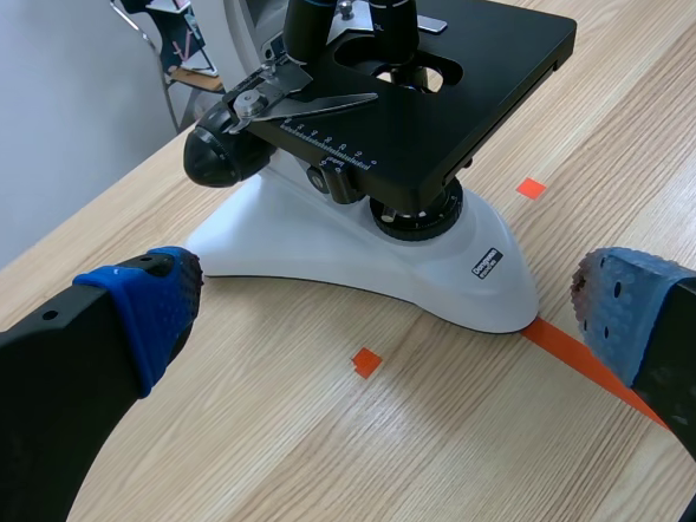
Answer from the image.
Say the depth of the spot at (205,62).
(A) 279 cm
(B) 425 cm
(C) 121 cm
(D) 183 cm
C
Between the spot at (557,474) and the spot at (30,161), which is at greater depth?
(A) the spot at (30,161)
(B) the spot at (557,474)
A
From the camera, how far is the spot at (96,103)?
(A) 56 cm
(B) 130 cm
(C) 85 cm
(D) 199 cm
B
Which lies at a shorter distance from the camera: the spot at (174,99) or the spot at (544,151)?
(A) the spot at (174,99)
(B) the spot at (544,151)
B
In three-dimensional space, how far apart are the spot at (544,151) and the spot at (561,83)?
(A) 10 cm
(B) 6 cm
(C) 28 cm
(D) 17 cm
A
